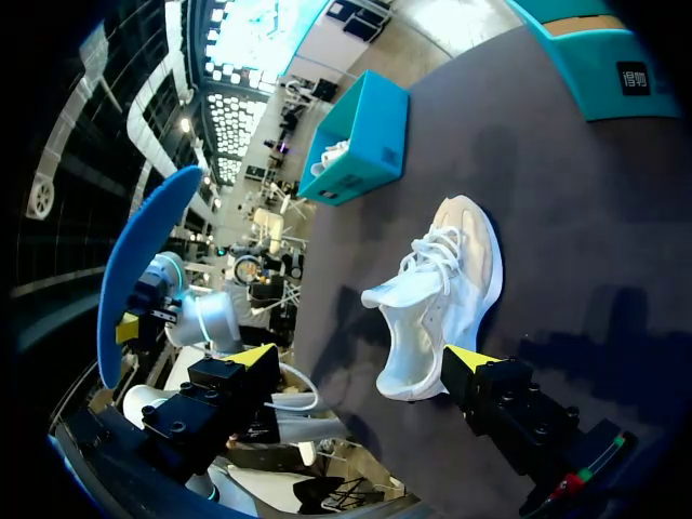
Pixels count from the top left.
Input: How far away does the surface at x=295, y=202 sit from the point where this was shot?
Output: It's about 398.5 cm away.
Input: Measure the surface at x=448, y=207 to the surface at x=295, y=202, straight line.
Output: About 408.0 cm, straight-line.
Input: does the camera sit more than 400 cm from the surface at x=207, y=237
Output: yes
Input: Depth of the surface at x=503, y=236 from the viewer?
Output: I'd say 26.7 cm.
